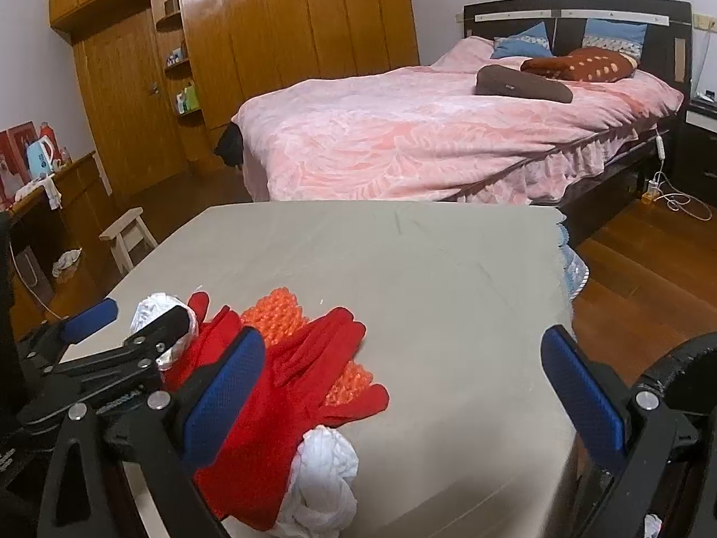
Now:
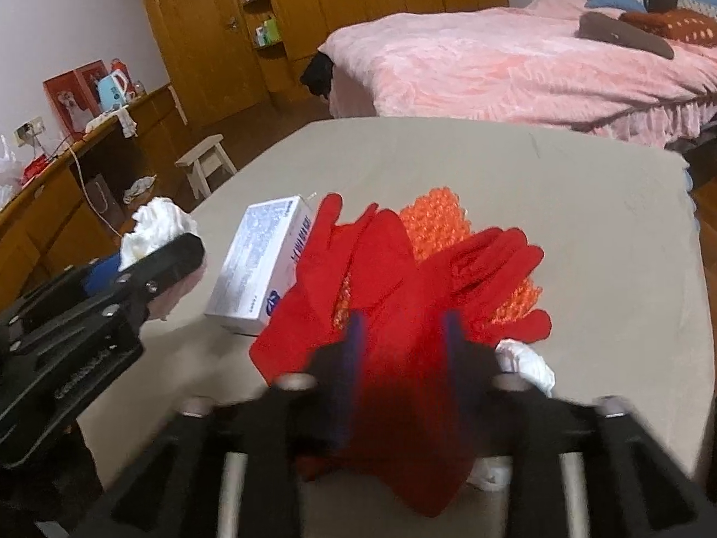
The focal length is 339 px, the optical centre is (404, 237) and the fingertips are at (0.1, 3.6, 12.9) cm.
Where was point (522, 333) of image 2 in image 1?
[357, 409]
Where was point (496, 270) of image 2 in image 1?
[316, 359]
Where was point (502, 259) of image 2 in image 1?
[319, 350]
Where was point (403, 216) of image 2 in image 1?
[243, 317]
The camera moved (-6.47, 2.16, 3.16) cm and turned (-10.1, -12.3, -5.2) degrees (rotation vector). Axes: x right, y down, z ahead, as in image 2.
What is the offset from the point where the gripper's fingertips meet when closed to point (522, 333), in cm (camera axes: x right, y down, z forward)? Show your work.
Same point in image 1: (357, 409)
Lens distortion: too large to triangulate
Estimated depth ≈ 18.0 cm
Right of the camera ≈ 6.8 cm
Down from the camera ≈ 5.5 cm
Offset = (right, down, depth) - fingertips = (6.8, 5.5, 18.0) - (0.1, 3.6, 12.9) = (6.7, 1.9, 5.1) cm
Between the fingers? no
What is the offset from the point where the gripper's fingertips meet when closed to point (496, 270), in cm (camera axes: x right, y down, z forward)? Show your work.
Same point in image 1: (316, 359)
Lens distortion: too large to triangulate
Estimated depth ≈ 19.3 cm
Right of the camera ≈ 5.4 cm
Down from the camera ≈ 1.9 cm
Offset = (right, down, depth) - fingertips = (5.4, 1.9, 19.3) - (0.1, 3.6, 12.9) = (5.3, -1.7, 6.4) cm
Between the fingers? no
